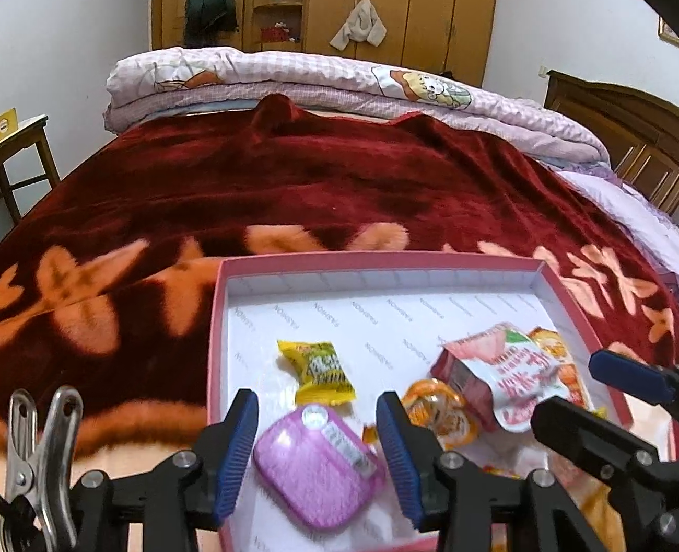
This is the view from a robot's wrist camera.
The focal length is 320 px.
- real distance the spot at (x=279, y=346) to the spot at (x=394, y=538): 4.8 inches
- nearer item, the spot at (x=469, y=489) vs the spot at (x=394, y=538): the spot at (x=469, y=489)
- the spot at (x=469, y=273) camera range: 9.7 inches
